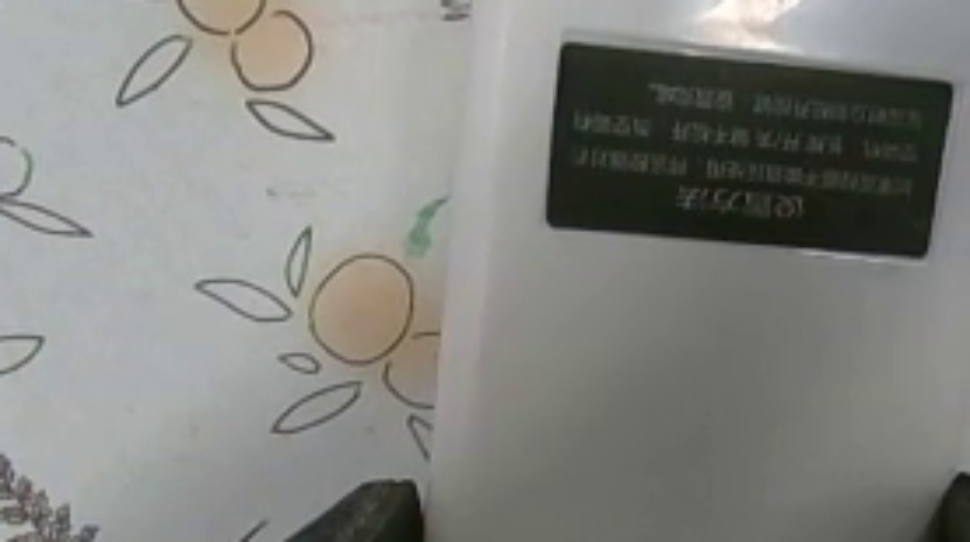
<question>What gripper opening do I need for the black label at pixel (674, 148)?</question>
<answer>1.7 centimeters</answer>
